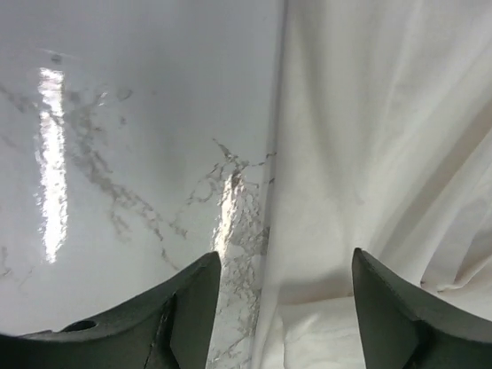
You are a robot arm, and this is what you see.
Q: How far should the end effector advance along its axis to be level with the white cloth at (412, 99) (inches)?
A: approx. 3.8 inches
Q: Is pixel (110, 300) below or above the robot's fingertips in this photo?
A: below
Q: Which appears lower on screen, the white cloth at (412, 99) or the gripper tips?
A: the gripper tips
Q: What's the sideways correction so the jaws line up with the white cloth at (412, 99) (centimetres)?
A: right 7.3 centimetres
